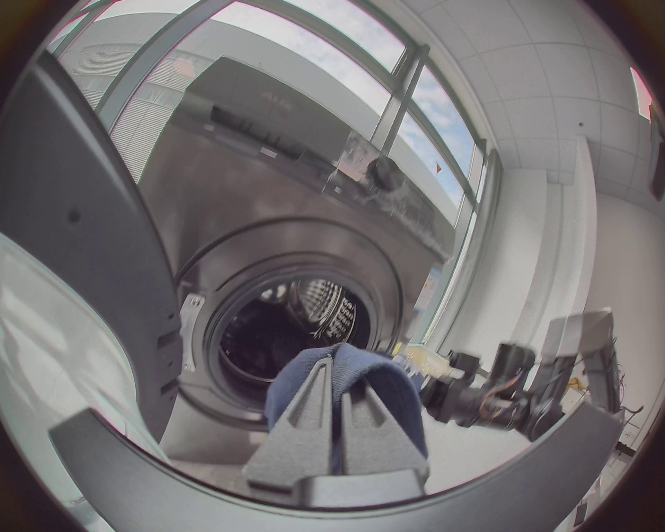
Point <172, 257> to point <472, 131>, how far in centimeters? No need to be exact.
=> 298 centimeters
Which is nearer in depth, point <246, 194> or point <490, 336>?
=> point <246, 194>
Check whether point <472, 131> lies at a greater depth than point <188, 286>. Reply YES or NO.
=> YES
